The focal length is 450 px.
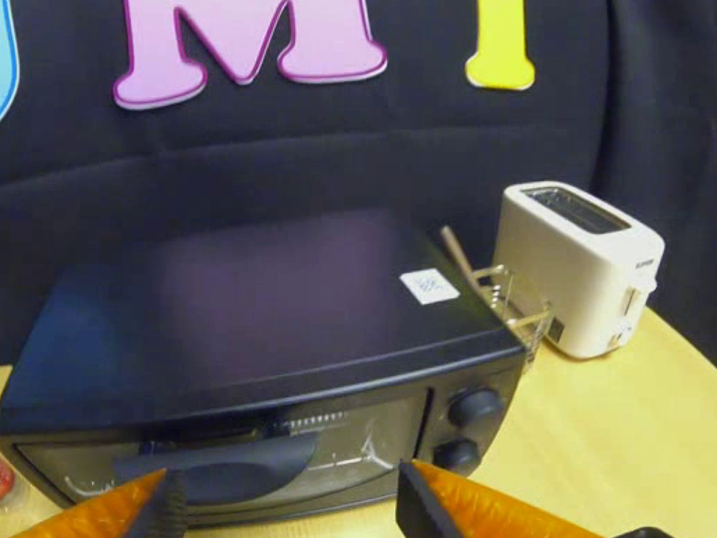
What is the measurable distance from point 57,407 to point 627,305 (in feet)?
1.791

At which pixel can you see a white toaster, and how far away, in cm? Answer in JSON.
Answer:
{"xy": [581, 266], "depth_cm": 45.8}

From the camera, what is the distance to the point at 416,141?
0.698 meters

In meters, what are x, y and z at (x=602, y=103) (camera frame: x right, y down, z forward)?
(0.554, -0.412, 0.816)

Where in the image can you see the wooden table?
[667, 469]

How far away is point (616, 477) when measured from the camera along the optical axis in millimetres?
330

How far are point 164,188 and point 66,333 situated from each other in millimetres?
380

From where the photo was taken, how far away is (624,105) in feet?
2.479

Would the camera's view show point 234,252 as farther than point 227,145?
No

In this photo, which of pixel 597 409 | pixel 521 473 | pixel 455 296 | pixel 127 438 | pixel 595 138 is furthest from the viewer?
pixel 595 138

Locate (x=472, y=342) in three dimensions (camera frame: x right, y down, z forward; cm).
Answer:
(6.7, 4.8, 25.1)

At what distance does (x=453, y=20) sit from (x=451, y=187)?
33.7cm

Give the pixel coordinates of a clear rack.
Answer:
[507, 303]

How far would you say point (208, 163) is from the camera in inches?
23.17

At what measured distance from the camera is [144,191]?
0.569 m

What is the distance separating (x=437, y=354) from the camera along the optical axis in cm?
24.3

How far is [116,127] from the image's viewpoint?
1.662 ft

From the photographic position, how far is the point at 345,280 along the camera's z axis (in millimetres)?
312

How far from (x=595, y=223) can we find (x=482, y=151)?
319mm

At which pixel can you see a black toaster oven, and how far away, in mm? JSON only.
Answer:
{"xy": [249, 357], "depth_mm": 240}

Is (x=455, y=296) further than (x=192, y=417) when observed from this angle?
Yes
